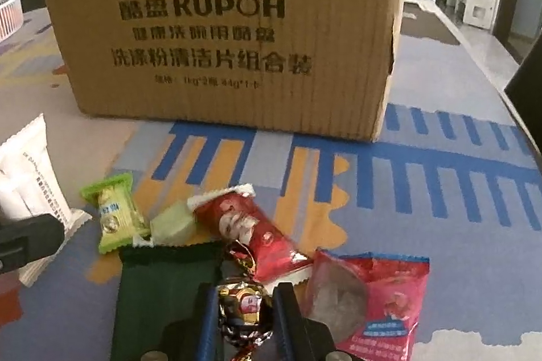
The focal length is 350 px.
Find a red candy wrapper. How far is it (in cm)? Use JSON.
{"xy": [232, 214], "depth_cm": 16.0}
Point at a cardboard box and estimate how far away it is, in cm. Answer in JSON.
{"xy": [241, 11], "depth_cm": 17.2}
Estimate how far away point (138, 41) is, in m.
0.20
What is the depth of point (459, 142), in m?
0.22
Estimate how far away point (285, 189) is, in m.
0.20
